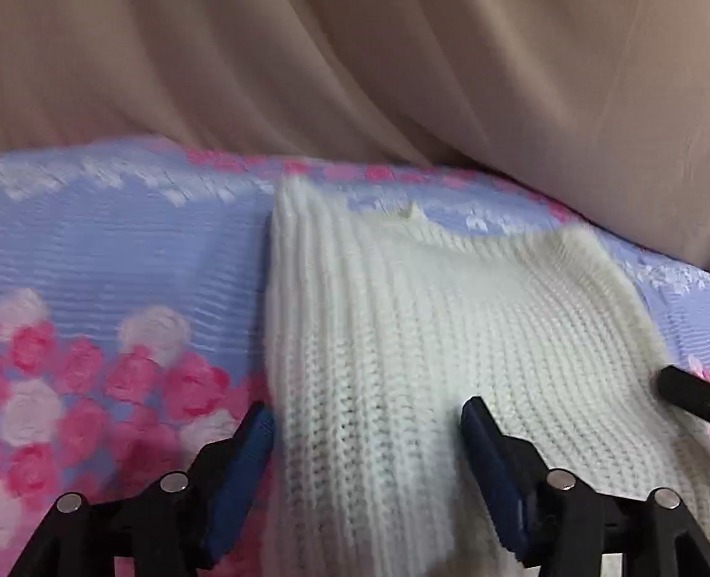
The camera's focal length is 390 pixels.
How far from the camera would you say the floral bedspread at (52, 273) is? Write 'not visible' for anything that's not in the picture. Depth: 6.5 inches.
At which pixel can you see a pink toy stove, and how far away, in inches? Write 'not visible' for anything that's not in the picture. not visible
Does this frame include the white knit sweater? Yes.
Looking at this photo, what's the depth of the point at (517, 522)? I'd estimate 2.6 inches.
